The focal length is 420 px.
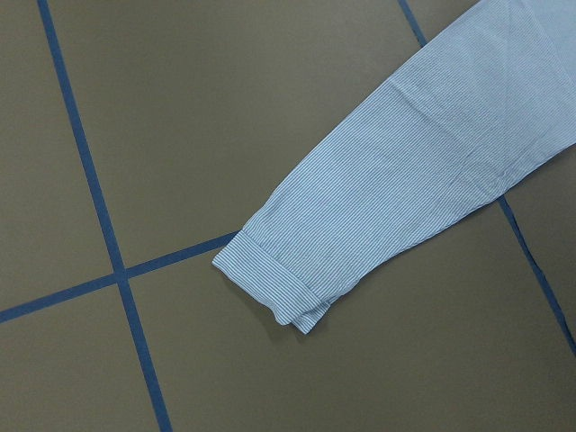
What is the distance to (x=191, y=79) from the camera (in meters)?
0.452

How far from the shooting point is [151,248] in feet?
1.319

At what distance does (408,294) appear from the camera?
42.0 centimetres

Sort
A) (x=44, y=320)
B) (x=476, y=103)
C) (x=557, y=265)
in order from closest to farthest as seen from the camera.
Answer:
(x=44, y=320) → (x=557, y=265) → (x=476, y=103)

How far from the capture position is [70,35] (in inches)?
17.68

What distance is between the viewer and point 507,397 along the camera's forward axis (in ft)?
1.327

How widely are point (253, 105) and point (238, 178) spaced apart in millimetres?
85

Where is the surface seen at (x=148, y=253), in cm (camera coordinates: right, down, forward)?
(-13.3, 3.3, 40.1)

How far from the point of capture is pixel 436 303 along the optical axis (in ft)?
1.379

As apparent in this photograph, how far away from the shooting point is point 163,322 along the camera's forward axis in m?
0.387

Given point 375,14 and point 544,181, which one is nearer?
point 544,181

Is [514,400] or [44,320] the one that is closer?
[44,320]

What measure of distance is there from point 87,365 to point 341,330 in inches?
9.16

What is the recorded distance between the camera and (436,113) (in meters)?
0.466

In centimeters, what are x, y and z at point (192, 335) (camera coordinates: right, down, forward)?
(-8.9, 10.8, 38.7)

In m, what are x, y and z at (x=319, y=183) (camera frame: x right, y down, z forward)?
(0.032, -0.037, 0.435)

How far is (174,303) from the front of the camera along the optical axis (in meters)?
0.392

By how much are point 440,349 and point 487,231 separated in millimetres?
136

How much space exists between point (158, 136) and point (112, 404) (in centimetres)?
25.7

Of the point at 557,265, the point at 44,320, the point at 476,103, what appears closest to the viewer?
the point at 44,320

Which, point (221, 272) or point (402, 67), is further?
point (402, 67)

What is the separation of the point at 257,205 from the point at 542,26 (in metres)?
0.433

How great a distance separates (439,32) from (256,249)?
348 millimetres
